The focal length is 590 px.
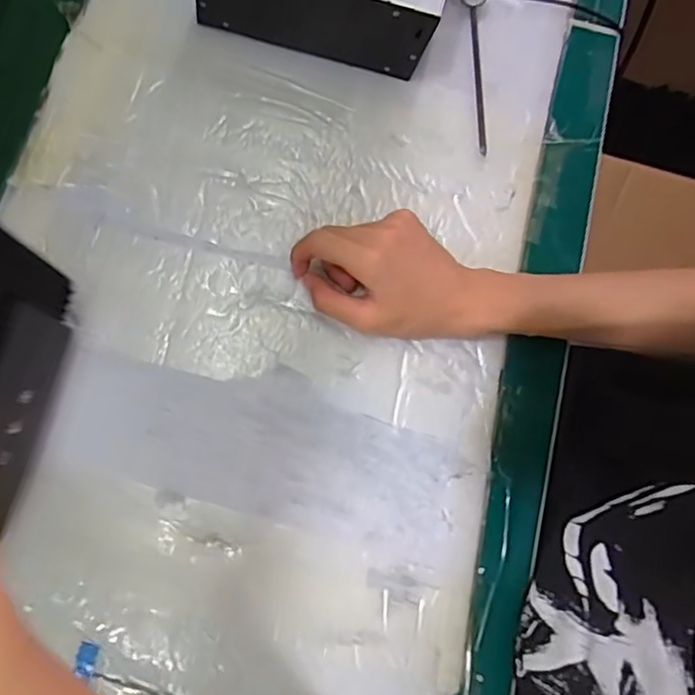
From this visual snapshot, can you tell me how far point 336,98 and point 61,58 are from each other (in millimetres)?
224

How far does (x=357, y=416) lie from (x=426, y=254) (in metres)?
0.120

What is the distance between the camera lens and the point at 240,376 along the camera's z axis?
0.411m

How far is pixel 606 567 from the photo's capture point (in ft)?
1.114

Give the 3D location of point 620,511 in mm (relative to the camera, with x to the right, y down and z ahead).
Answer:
(138, 83, 350)

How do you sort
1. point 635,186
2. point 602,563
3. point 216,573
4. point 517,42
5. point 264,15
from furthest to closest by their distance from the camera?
1. point 635,186
2. point 517,42
3. point 264,15
4. point 216,573
5. point 602,563

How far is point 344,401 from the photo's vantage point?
1.390 feet

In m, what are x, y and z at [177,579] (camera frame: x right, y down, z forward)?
(-0.114, 0.148, 0.383)

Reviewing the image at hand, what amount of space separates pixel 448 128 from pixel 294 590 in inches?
13.96

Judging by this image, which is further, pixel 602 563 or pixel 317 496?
pixel 317 496

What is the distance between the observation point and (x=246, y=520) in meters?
0.398

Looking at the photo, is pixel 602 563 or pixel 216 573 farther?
pixel 216 573

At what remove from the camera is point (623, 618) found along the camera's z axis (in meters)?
0.319

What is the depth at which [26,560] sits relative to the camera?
36.3 cm

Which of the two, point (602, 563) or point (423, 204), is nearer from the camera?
point (602, 563)

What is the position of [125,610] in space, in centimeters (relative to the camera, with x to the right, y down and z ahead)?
(-14.5, 16.6, 37.3)

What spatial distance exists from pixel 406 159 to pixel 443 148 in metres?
0.031

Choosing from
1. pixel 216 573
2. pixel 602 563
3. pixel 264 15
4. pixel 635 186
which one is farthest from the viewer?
pixel 635 186

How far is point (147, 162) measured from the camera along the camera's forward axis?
42.4cm

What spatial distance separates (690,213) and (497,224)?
0.552 meters

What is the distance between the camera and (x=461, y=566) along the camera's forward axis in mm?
416

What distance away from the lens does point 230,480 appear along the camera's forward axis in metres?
0.401

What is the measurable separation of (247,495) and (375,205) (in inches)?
9.07
